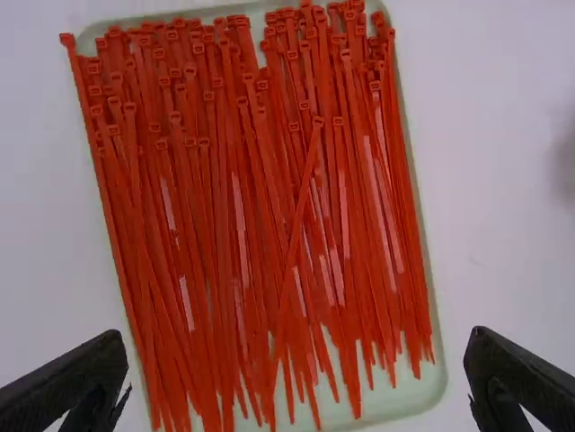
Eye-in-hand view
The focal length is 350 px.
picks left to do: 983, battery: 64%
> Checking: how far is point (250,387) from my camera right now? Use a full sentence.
Point (250,387) has a depth from the camera of 12.0 inches.
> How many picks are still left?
There are 983 picks left to do.
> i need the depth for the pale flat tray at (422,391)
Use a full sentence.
In camera coordinates, the pale flat tray at (422,391) has a depth of 12.7 inches.
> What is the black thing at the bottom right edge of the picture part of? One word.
Gripper
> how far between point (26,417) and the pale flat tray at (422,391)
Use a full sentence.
The straight-line distance between point (26,417) and the pale flat tray at (422,391) is 13.2 inches.
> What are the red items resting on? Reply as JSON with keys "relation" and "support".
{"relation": "on", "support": "pale tray"}
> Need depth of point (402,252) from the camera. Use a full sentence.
The distance between the lens and point (402,252) is 12.2 inches.
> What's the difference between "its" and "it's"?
"Its" shows possession, while "it's" is short for "it is" or "it has".
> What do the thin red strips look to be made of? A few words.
Plastic, likely nylon
